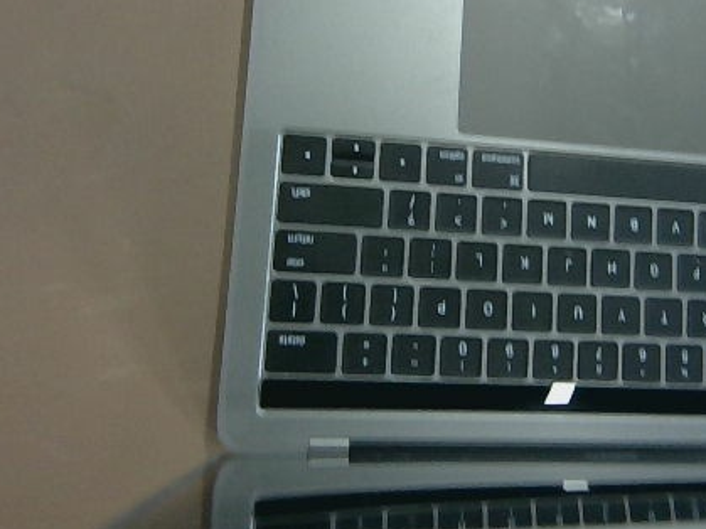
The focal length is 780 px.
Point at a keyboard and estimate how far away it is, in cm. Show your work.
Pixel: (449, 275)
Edges: (581, 409), (584, 155)
Size in pixels = sqrt((584 - 581)^2 + (409 - 155)^2) = 254 px
True size ≈ 10.4 cm
Distance = focal length * true size / size in pixels = 780 * 10.4 / 254 = 31.9 cm
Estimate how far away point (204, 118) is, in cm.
30.9
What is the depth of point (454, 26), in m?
0.326
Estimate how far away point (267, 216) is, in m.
0.301
